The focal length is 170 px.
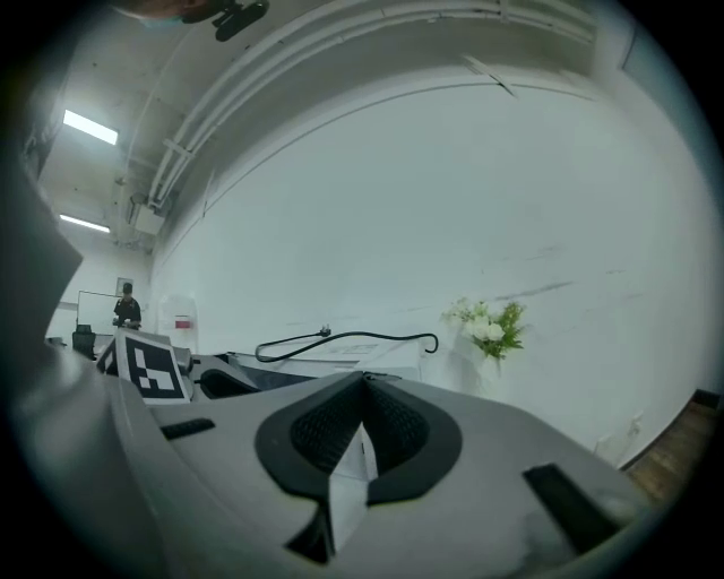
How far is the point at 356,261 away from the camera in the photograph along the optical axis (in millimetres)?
619

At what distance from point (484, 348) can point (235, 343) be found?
3.797 ft

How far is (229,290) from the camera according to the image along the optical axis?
92.4cm

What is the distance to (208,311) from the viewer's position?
102.4 centimetres

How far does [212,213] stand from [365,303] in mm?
1751

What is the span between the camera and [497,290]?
1.437 ft

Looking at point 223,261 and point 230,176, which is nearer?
point 223,261

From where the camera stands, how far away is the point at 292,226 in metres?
0.768

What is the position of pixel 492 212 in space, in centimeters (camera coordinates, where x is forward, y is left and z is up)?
(46.2, -43.5, 25.0)

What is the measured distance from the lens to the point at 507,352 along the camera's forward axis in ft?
1.039

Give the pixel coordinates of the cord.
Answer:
(373, 335)

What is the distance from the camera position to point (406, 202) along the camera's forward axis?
0.575 metres

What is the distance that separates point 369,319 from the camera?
573 millimetres

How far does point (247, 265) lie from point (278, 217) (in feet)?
1.088

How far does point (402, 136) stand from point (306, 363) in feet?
3.044

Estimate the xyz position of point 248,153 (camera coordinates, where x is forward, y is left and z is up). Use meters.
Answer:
(1.169, 1.055, 1.244)

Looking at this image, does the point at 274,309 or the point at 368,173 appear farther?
the point at 274,309
